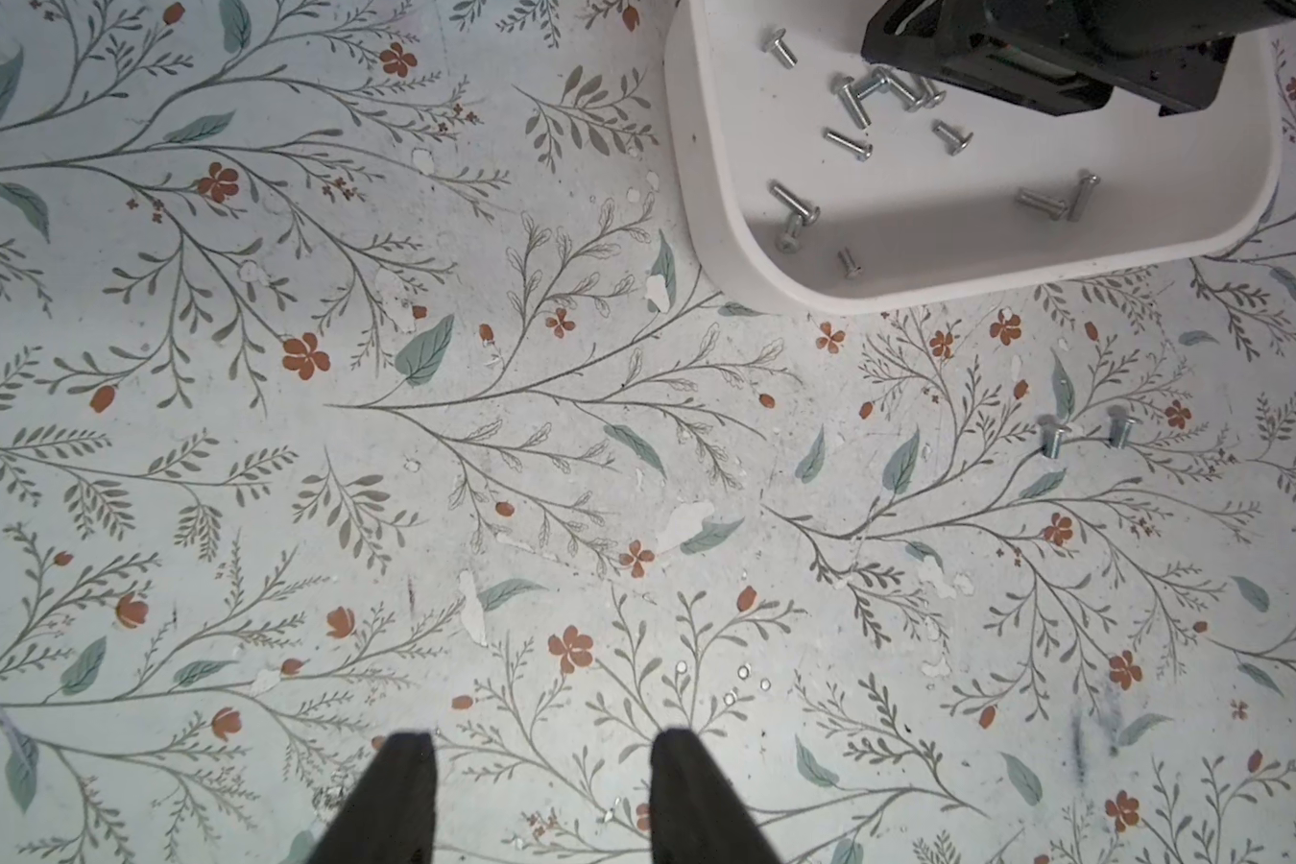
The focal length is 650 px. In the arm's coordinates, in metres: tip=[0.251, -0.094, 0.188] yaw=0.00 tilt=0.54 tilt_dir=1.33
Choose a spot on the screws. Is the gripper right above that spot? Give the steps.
Screws: pixel (864, 99)
Going straight down, the gripper lands at: (498, 549)
Error right in the image ≈ 0.174 m
Error up in the image ≈ 0.196 m
Image right, in the arm's axes = (cos(yaw), sin(yaw)) = (cos(0.00), sin(0.00)) = (1.000, 0.000)
Image up, in the arm's axes = (-sin(yaw), cos(yaw)) = (0.000, 1.000)
Move = error right · image right + error up · image up = 0.174 · (1.000, 0.000) + 0.196 · (0.000, 1.000) = (0.174, 0.196) m
Goal = tip + move = (0.251, -0.094) + (0.174, 0.196) = (0.425, 0.102) m
Distance to move = √(0.174² + 0.196²) = 0.262 m
Lined up (within 0.02 m)? 0.262 ≥ 0.02, so no
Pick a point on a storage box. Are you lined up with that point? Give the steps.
Storage box: pixel (706, 128)
Going straight down, the gripper lands at: (498, 549)
Error right in the image ≈ 0.073 m
Error up in the image ≈ 0.151 m
Image right, in the arm's axes = (cos(yaw), sin(yaw)) = (cos(0.00), sin(0.00)) = (1.000, 0.000)
Image up, in the arm's axes = (-sin(yaw), cos(yaw)) = (0.000, 1.000)
Move = error right · image right + error up · image up = 0.073 · (1.000, 0.000) + 0.151 · (0.000, 1.000) = (0.073, 0.151) m
Goal = tip + move = (0.251, -0.094) + (0.073, 0.151) = (0.324, 0.057) m
Distance to move = √(0.073² + 0.151²) = 0.168 m
Lined up (within 0.02 m)? 0.168 ≥ 0.02, so no
